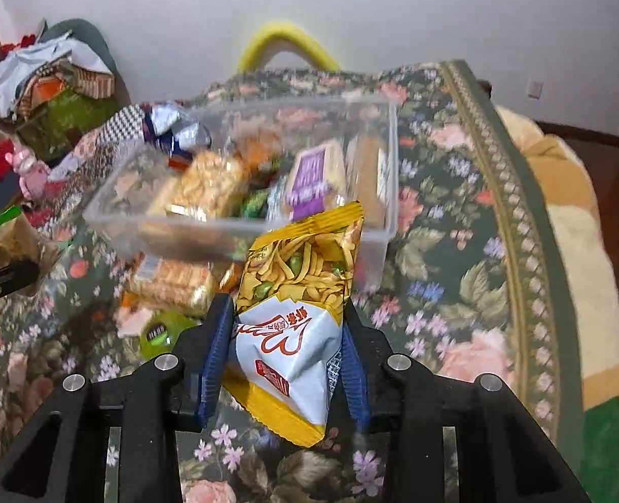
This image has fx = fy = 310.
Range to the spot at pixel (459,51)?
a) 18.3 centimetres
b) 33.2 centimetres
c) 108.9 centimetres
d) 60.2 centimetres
c) 108.9 centimetres
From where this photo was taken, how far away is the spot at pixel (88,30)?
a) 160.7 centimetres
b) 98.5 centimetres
b) 98.5 centimetres
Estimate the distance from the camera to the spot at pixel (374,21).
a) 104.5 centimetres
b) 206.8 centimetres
a) 104.5 centimetres
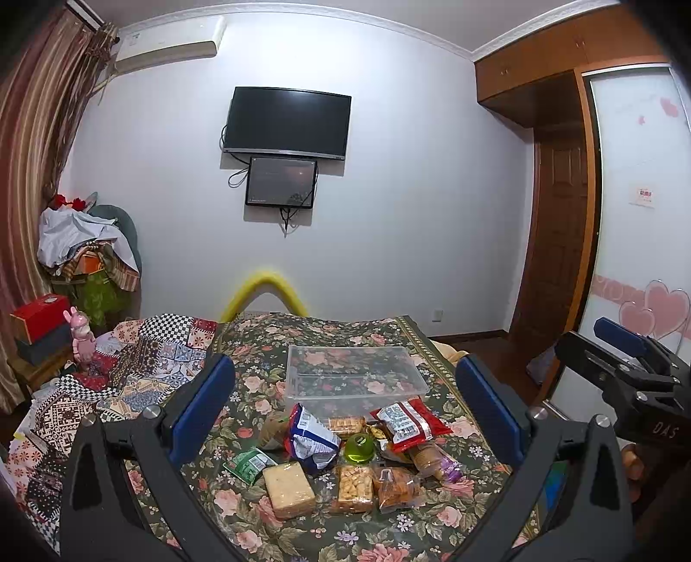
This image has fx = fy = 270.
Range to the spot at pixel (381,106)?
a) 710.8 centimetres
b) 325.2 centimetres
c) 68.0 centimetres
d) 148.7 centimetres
d) 148.7 centimetres
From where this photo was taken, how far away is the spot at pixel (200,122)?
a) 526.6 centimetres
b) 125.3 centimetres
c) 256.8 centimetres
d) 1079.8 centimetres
b) 125.3 centimetres
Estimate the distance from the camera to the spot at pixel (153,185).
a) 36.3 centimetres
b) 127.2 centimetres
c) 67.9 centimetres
b) 127.2 centimetres
